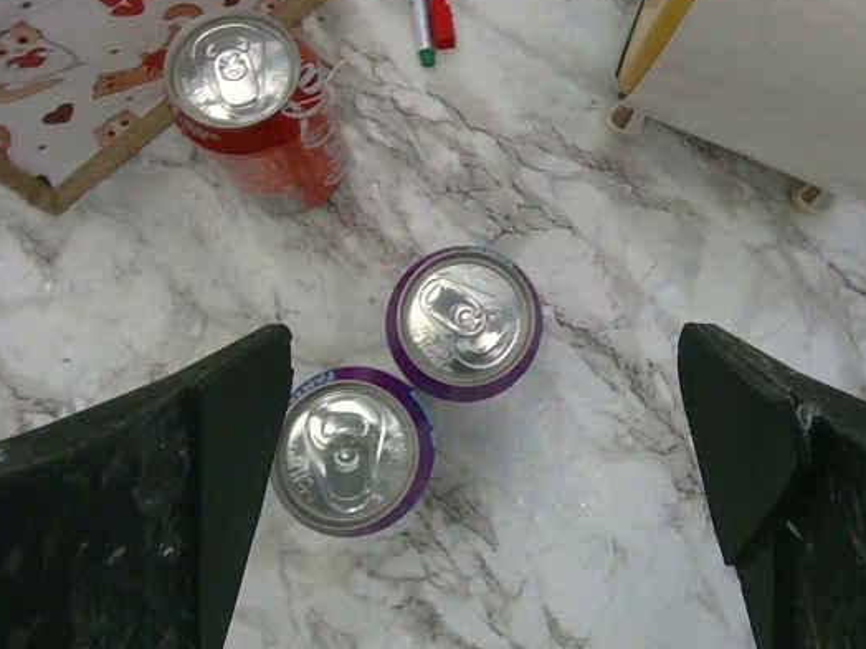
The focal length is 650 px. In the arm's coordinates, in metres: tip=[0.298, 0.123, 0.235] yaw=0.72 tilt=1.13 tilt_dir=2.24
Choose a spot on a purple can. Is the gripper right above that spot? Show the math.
Purple can: at (463, 309)
Going straight down, the gripper lands at: (463, 370)
Gap right in the image: about -0.001 m
Gap up in the image: about 0.023 m
Image right, in the arm's axes = (cos(yaw), sin(yaw)) = (cos(0.72), sin(0.72)) = (0.752, 0.659)
Image up, in the arm's axes = (-sin(yaw), cos(yaw)) = (-0.659, 0.752)
Move = gap right * image right + gap up * image up = -0.001 * (0.752, 0.659) + 0.023 * (-0.659, 0.752) = (-0.016, 0.017) m
New position = tip + move = (0.298, 0.123) + (-0.016, 0.017) = (0.282, 0.140) m
Distance to move = sqrt((-0.016)^2 + 0.017^2) = 0.023 m
Lined up (within 0.02 m)? 0.023 >= 0.02, so no
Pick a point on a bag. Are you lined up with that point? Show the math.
Bag: at (85, 12)
Going straight down, the gripper lands at: (463, 370)
Gap right in the image: about -0.160 m
Gap up in the image: about 0.148 m
Image right, in the arm's axes = (cos(yaw), sin(yaw)) = (cos(0.72), sin(0.72)) = (0.752, 0.659)
Image up, in the arm's axes = (-sin(yaw), cos(yaw)) = (-0.659, 0.752)
Move = gap right * image right + gap up * image up = -0.160 * (0.752, 0.659) + 0.148 * (-0.659, 0.752) = (-0.218, 0.006) m
New position = tip + move = (0.298, 0.123) + (-0.218, 0.006) = (0.080, 0.129) m
Distance to move = sqrt((-0.218)^2 + 0.006^2) = 0.218 m
Lined up (within 0.02 m)? 0.218 >= 0.02, so no
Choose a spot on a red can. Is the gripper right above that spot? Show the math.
Red can: at (245, 83)
Going straight down, the gripper lands at: (463, 370)
Gap right in the image: about -0.091 m
Gap up in the image: about 0.116 m
Image right, in the arm's axes = (cos(yaw), sin(yaw)) = (cos(0.72), sin(0.72)) = (0.752, 0.659)
Image up, in the arm's axes = (-sin(yaw), cos(yaw)) = (-0.659, 0.752)
Move = gap right * image right + gap up * image up = -0.091 * (0.752, 0.659) + 0.116 * (-0.659, 0.752) = (-0.145, 0.027) m
New position = tip + move = (0.298, 0.123) + (-0.145, 0.027) = (0.153, 0.150) m
Distance to move = sqrt((-0.145)^2 + 0.027^2) = 0.147 m
Lined up (within 0.02 m)? 0.147 >= 0.02, so no
